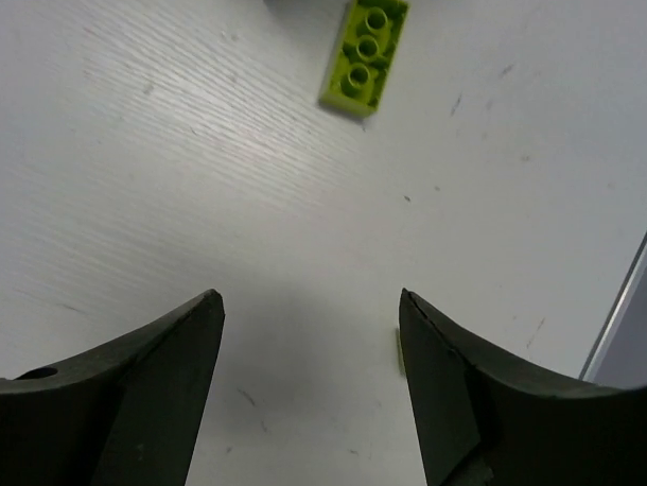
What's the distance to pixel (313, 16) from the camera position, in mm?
It's 245 millimeters away.
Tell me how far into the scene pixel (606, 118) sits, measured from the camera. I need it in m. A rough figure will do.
Depth: 0.30 meters.
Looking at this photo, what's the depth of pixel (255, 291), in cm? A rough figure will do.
Estimated at 25 centimeters.
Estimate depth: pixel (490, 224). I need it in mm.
Close to 285 millimeters.
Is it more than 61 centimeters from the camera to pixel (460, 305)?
No
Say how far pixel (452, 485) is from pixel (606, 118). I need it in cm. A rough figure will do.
I'd say 31 centimeters.
